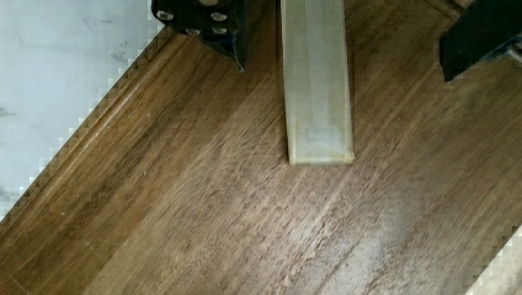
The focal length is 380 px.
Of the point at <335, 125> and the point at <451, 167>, the point at <335, 125> is higher.
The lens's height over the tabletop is 218 mm.
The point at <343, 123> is 27 mm above the tabletop.
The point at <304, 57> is 29 mm above the tabletop.
